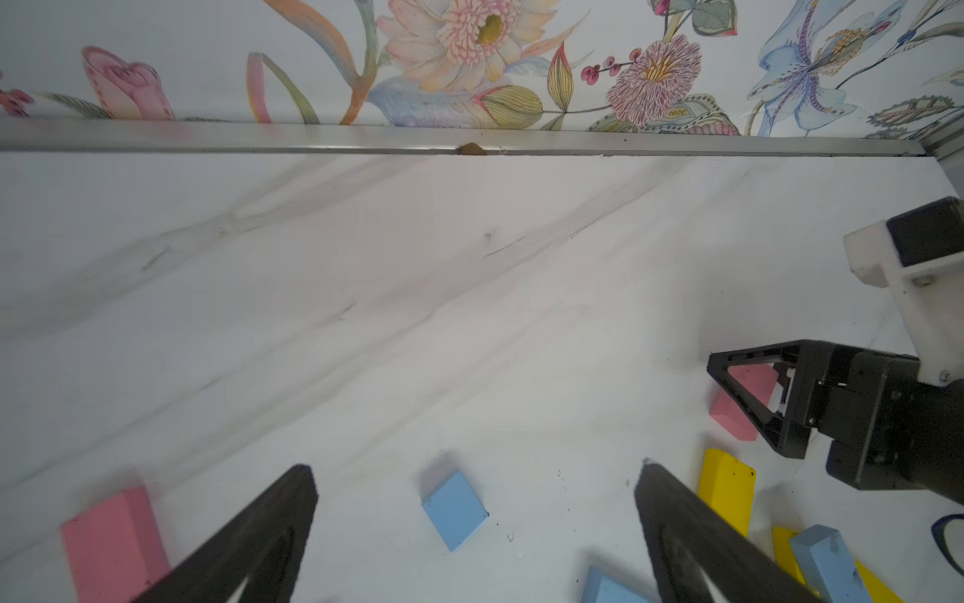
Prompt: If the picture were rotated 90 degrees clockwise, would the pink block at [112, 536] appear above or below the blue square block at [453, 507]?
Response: above

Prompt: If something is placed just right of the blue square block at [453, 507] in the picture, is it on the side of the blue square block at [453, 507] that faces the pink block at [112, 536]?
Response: no

